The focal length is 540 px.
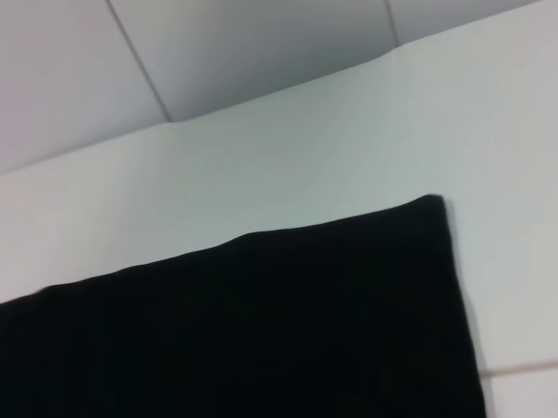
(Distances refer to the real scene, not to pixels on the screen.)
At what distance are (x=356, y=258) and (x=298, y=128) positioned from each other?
31.1 cm

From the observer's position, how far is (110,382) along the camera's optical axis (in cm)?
41.7

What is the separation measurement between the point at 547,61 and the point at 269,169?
0.33 m

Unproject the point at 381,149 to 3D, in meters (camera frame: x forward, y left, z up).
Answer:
(0.574, -0.108, 0.063)

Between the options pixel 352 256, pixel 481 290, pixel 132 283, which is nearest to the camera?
pixel 481 290

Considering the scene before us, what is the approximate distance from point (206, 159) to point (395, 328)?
0.44 meters

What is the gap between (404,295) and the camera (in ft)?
1.23

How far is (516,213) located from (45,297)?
0.45 metres

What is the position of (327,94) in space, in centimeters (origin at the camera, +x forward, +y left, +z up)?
(76.7, -6.8, 16.1)

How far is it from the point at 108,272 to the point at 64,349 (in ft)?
0.36

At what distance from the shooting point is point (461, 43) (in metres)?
0.74

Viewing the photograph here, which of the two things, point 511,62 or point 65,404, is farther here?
point 511,62

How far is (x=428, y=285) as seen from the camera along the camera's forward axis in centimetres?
37.5

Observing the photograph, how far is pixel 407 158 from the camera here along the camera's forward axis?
0.54 m

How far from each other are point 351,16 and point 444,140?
0.36m

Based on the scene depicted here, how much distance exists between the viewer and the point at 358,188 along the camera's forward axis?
20.70 inches

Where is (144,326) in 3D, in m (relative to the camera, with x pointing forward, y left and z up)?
(0.462, 0.112, -0.099)

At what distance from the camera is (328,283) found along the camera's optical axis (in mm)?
416

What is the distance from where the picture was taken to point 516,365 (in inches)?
12.01

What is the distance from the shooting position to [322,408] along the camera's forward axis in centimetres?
32.4

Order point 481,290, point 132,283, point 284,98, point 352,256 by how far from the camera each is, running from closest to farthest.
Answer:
1. point 481,290
2. point 352,256
3. point 132,283
4. point 284,98

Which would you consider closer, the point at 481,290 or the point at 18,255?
the point at 481,290

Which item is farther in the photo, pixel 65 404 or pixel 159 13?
pixel 159 13
